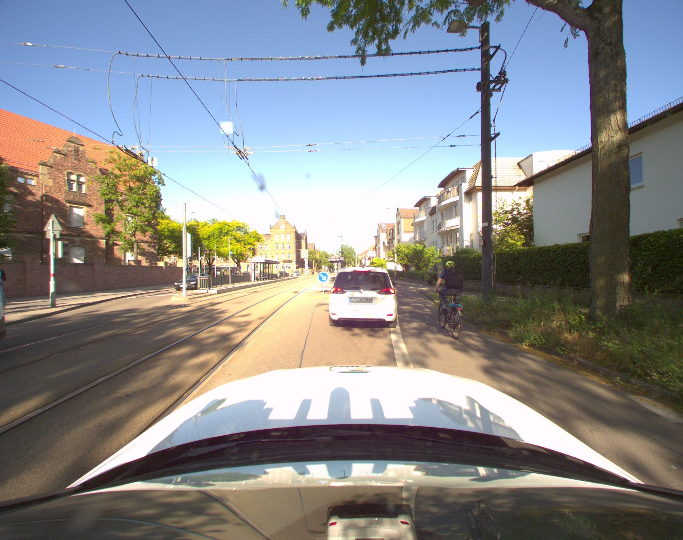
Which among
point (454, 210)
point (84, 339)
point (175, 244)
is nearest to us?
point (84, 339)

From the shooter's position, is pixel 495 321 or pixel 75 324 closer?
pixel 495 321

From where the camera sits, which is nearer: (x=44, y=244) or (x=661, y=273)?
(x=661, y=273)

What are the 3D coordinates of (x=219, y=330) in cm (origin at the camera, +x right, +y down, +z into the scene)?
(-337, 162, 679)

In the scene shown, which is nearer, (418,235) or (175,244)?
(418,235)

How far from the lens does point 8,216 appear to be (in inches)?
655

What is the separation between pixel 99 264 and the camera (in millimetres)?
20443

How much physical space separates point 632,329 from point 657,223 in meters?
10.7

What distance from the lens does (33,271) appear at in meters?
15.5

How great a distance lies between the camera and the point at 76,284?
60.6ft

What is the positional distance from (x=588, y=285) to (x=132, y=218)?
42.1 m

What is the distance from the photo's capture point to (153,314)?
9.78 m

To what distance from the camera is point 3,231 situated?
53.9ft

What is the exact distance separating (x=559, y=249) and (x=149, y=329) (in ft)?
44.9

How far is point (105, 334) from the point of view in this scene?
654cm

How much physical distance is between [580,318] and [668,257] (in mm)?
4175

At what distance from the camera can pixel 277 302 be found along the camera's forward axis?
1272 cm

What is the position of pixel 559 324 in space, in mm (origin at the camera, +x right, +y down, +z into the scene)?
(3983, 1032, 4784)

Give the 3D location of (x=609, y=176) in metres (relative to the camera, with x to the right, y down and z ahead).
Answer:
(4.64, -1.60, 4.50)

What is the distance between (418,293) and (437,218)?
699 inches

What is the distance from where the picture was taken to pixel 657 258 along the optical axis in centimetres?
641

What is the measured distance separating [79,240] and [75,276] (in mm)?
17941

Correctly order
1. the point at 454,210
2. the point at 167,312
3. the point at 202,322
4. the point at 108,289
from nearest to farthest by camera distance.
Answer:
the point at 202,322 < the point at 167,312 < the point at 108,289 < the point at 454,210
